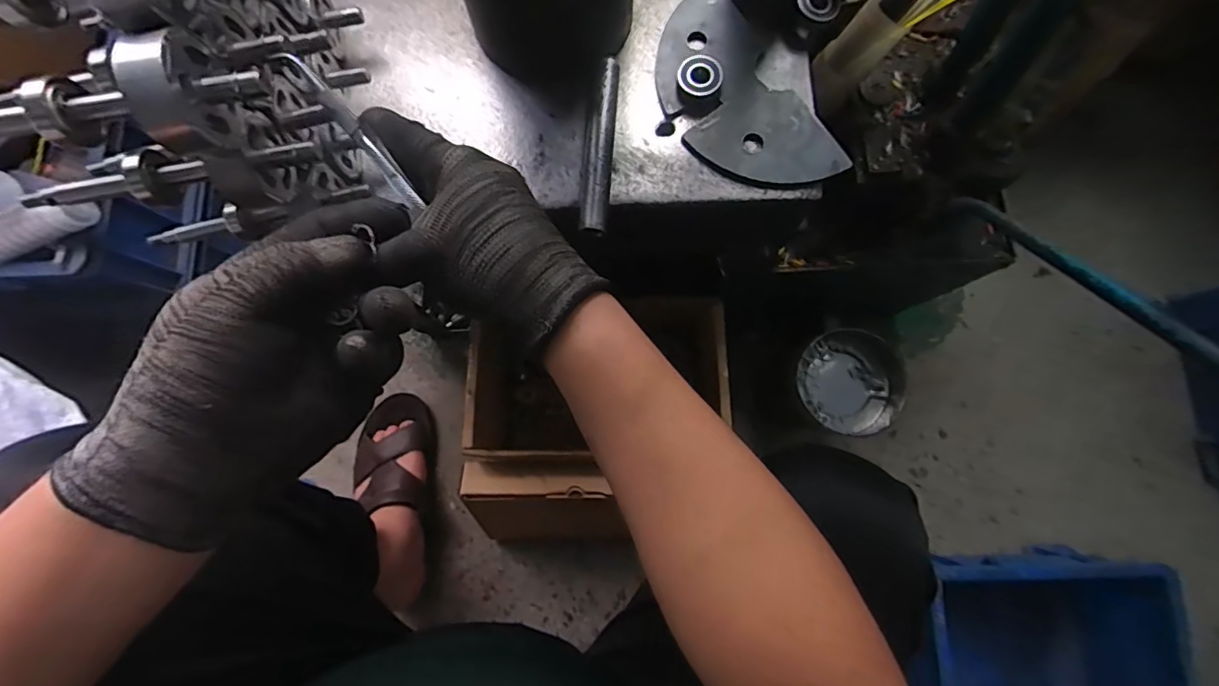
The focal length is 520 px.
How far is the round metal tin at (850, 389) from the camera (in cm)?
62.7
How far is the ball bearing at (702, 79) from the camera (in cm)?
41.3
